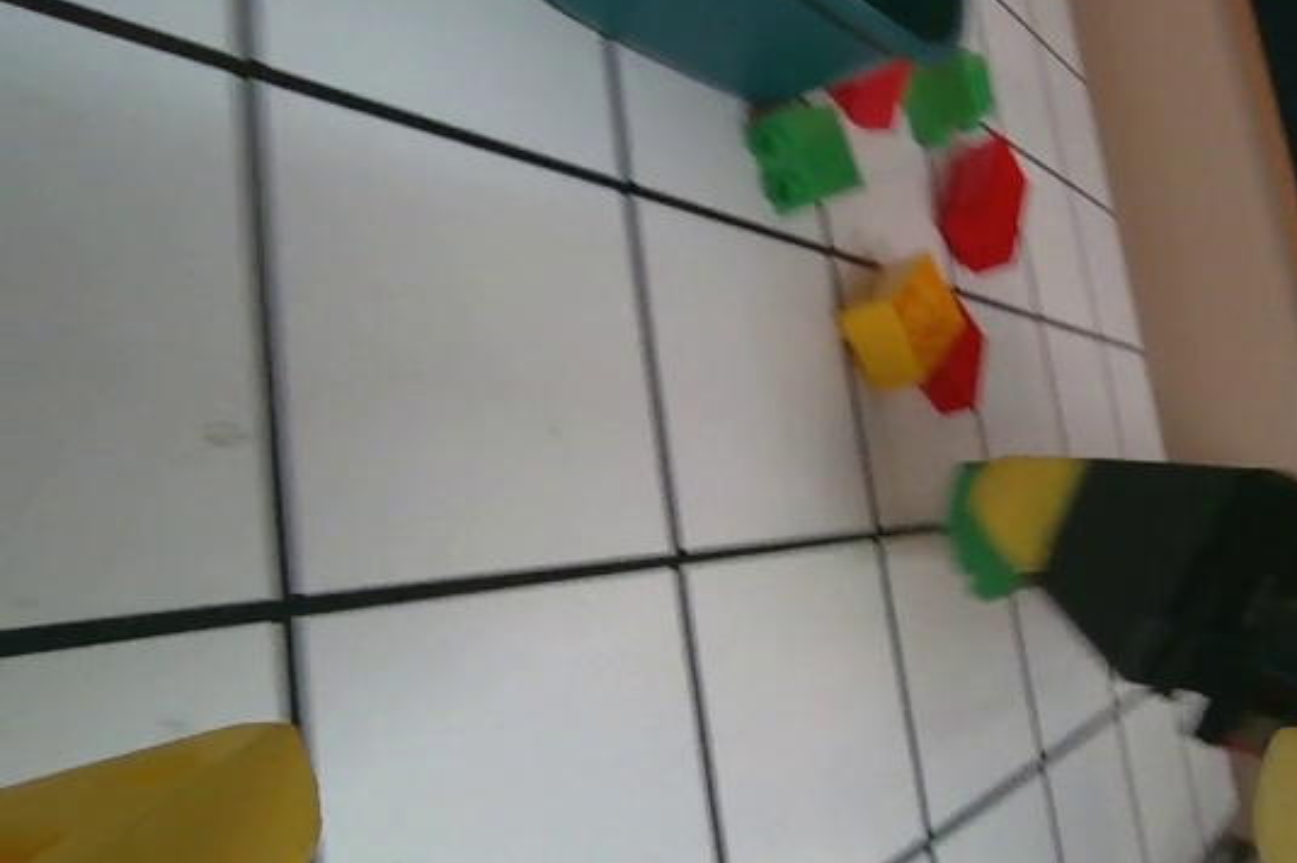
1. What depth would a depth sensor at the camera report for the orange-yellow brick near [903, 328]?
about 0.319 meters
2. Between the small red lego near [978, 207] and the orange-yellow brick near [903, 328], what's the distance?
about 0.126 meters
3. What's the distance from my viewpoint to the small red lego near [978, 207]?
about 0.417 meters
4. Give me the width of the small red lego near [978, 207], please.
about 0.036 meters
